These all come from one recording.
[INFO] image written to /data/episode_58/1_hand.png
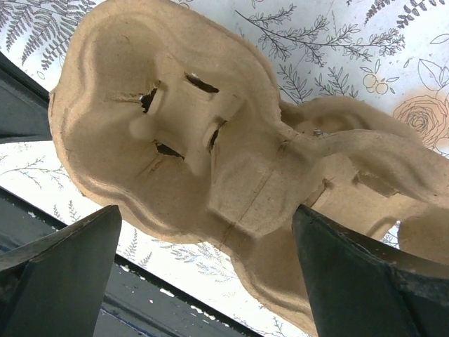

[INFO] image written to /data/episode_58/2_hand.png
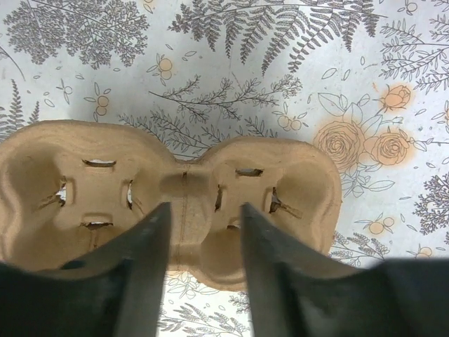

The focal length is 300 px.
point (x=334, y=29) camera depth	23.6 cm
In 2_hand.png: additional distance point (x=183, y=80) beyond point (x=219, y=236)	3.5 cm
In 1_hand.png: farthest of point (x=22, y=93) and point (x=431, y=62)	point (x=431, y=62)
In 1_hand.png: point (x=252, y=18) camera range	22.9 cm
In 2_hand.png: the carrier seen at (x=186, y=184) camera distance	17.6 cm
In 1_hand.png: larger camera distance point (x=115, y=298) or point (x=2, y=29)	point (x=115, y=298)
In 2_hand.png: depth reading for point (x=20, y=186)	16.2 cm
